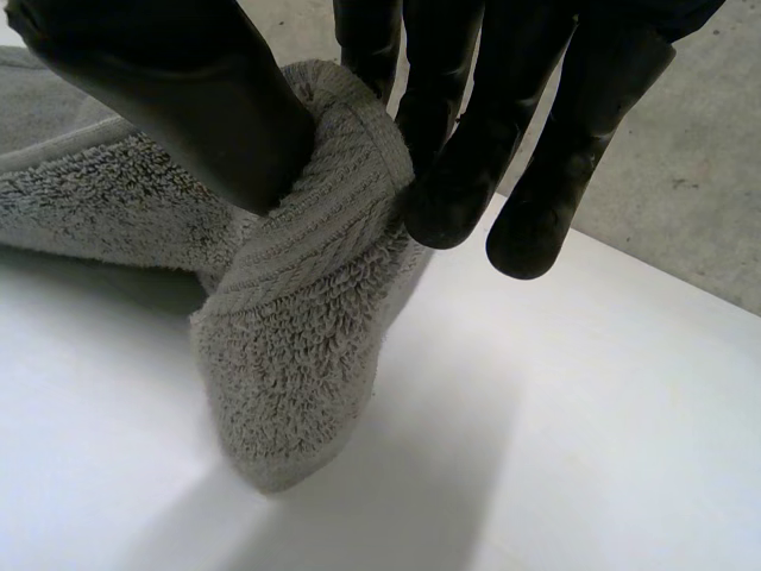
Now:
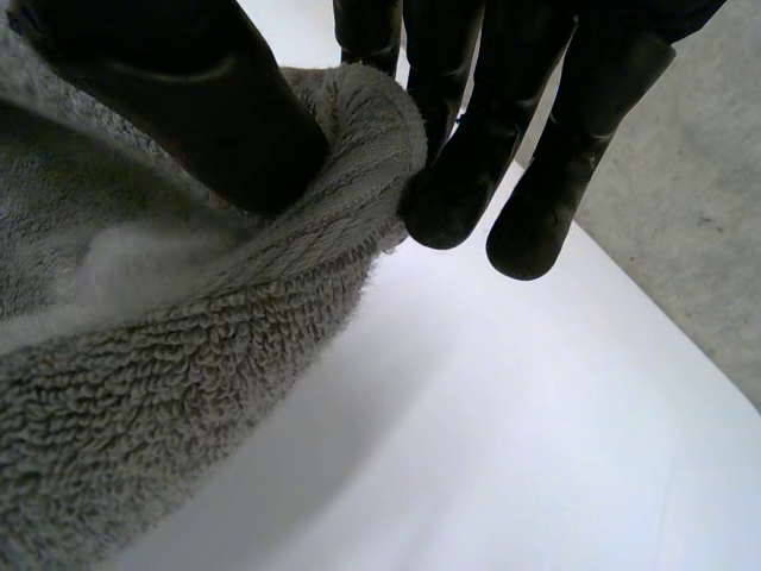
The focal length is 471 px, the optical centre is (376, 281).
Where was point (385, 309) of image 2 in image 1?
[441, 331]
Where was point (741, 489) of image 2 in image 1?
out of view
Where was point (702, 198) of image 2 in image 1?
[667, 163]
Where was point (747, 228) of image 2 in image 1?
[719, 176]
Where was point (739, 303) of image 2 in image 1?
[742, 245]
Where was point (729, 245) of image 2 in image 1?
[710, 196]
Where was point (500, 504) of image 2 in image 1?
[638, 481]
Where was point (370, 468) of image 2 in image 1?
[499, 479]
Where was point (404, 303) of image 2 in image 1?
[455, 322]
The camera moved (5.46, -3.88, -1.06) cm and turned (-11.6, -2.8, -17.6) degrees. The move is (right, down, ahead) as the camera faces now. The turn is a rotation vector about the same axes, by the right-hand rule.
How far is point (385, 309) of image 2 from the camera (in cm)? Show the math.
In image 1: (441, 331)
Lens distortion: small
With the camera's turn undone = (441, 331) rotated by (11.6, 2.8, 17.6) degrees = (460, 258)
Disparity in x = 460 - 385 = 75 px
Pixels from centre = 460 - 376 = 84 px
Depth = (focal length · move right - pixels from centre · move ahead) / disparity = (471 · 5.46 - 84 · (-1.06)) / 75 = (2571.66 - (-89.04)) / 75 = 2660.7 / 75 = 35.5 cm
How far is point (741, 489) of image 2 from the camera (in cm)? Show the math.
In image 1: out of view, so can't triangulate
Depth ≈ 44.2 cm
